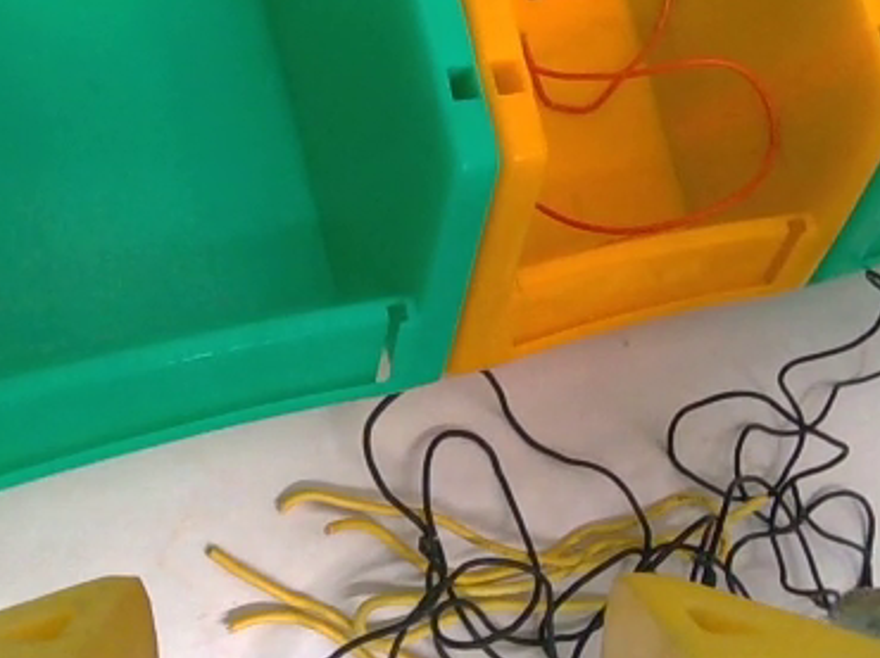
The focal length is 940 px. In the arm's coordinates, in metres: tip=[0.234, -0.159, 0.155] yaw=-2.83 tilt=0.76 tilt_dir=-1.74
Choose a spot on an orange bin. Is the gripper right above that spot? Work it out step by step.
Orange bin: pixel (648, 267)
Where the gripper would land: (139, 543)
Error right in the picture ~ 0.116 m
Error up in the picture ~ 0.066 m
Picture right, in the arm's axes = (cos(yaw), sin(yaw)) = (cos(-2.83), sin(-2.83)) = (-0.952, -0.307)
Picture up, in the arm's axes = (-sin(yaw), cos(yaw)) = (0.307, -0.952)
Move = error right * picture right + error up * picture up = 0.116 * (-0.952, -0.307) + 0.066 * (0.307, -0.952) = (-0.090, -0.098) m
New position = tip + move = (0.234, -0.159) + (-0.090, -0.098) = (0.144, -0.257) m
Distance to move = sqrt((-0.090)**2 + (-0.098)**2) = 0.133 m
Lined up (within 0.02 m)? 0.133 >= 0.02, so no
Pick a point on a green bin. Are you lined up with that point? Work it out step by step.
Green bin: pixel (77, 65)
Where the gripper would land: (139, 543)
Error right in the picture ~ -0.021 m
Error up in the picture ~ 0.115 m
Picture right, in the arm's axes = (cos(yaw), sin(yaw)) = (cos(-2.83), sin(-2.83)) = (-0.952, -0.307)
Picture up, in the arm's axes = (-sin(yaw), cos(yaw)) = (0.307, -0.952)
Move = error right * picture right + error up * picture up = -0.021 * (-0.952, -0.307) + 0.115 * (0.307, -0.952) = (0.055, -0.103) m
New position = tip + move = (0.234, -0.159) + (0.055, -0.103) = (0.289, -0.262) m
Distance to move = sqrt(0.055**2 + (-0.103)**2) = 0.117 m
Lined up (within 0.02 m)? 0.117 >= 0.02, so no
